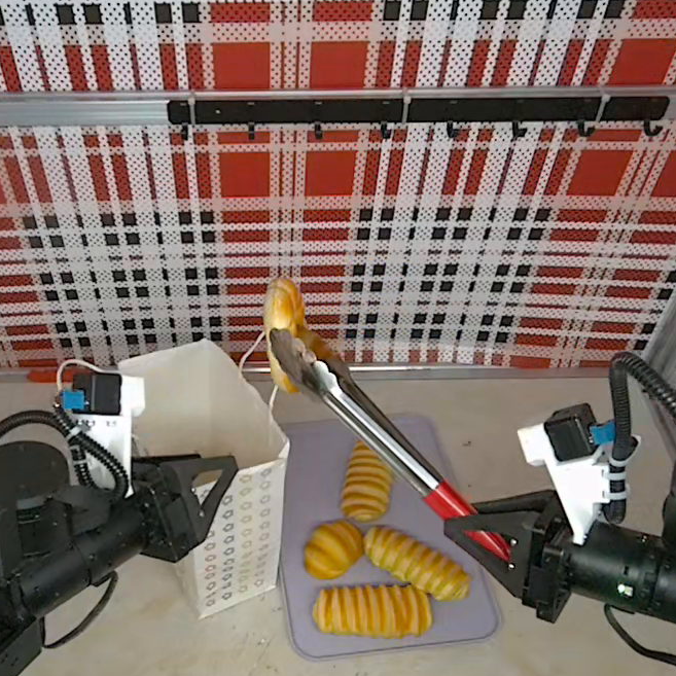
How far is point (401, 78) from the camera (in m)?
0.906
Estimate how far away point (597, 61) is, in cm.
89.2
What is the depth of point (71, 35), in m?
0.863
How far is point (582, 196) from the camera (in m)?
1.038
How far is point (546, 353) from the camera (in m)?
1.247
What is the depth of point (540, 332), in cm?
122.5
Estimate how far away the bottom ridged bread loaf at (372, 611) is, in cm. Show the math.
Edges: (312, 611), (433, 611)
Actual size ≈ 14.9 cm
Apparent size = 433 − 312 = 121 px
Focal length ≈ 750 px
Distance from the camera = focal length × actual size ÷ apparent size = 750 × 14.9 ÷ 121 = 92.4 cm
